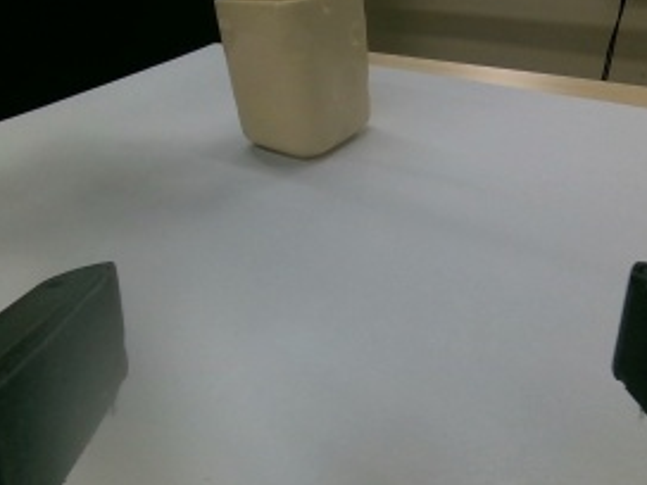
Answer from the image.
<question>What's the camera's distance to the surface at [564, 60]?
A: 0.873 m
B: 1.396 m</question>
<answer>B</answer>
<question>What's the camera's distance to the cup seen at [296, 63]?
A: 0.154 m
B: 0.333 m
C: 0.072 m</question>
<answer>B</answer>
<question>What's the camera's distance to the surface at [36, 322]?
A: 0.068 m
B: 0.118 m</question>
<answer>A</answer>
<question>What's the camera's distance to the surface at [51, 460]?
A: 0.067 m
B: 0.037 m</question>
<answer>A</answer>
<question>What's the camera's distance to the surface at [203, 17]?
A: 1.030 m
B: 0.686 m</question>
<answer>A</answer>
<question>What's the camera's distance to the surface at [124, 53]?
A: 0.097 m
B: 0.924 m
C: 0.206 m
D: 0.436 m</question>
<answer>B</answer>
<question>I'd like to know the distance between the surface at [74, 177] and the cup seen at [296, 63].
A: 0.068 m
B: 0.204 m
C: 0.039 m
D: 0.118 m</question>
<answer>B</answer>
